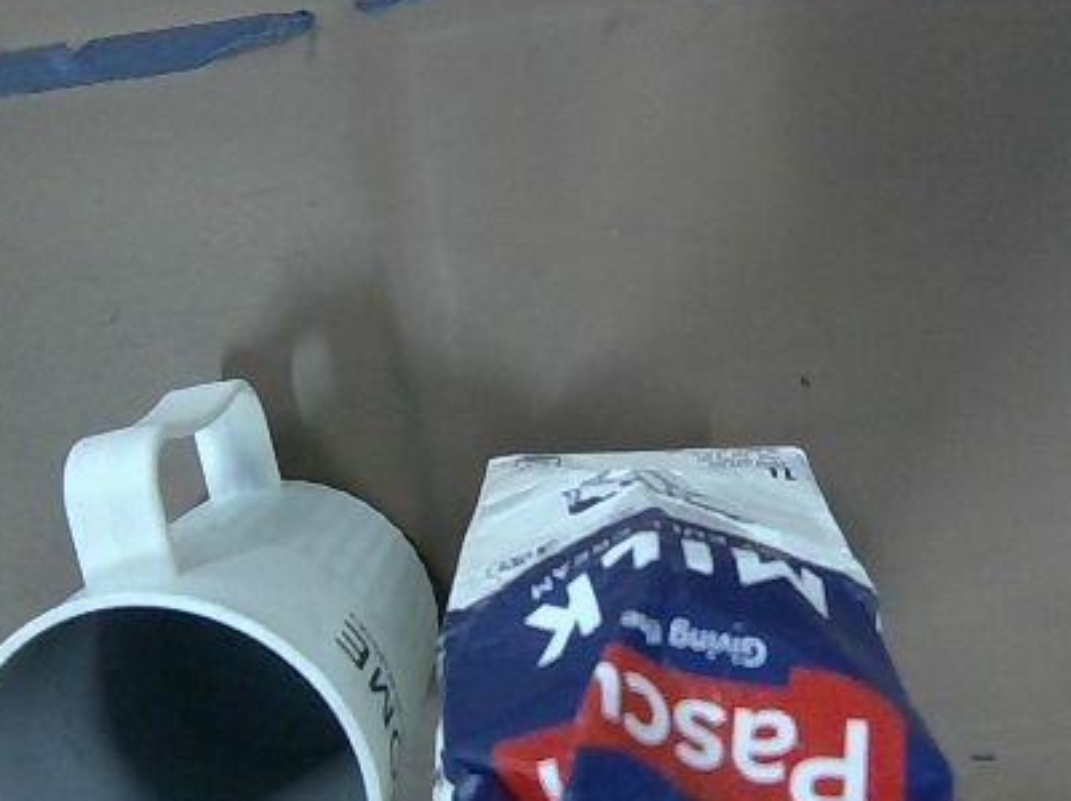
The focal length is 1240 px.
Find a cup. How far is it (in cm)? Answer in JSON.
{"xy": [172, 762], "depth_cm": 30.2}
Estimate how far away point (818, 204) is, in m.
0.300
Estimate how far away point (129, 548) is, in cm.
23.0
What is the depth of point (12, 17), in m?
0.293
